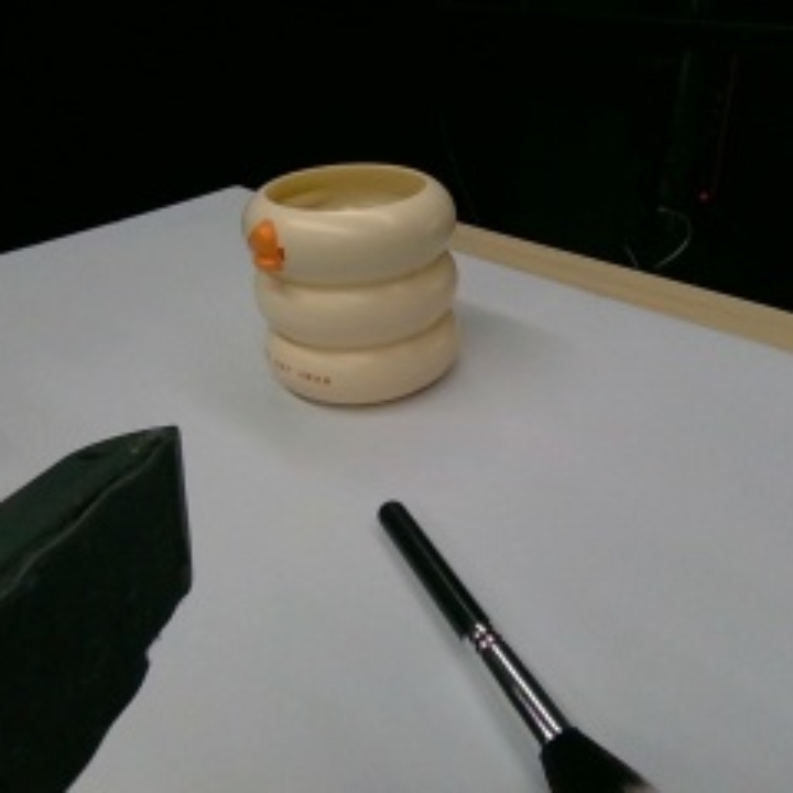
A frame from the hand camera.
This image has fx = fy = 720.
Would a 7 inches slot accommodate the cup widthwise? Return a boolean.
True
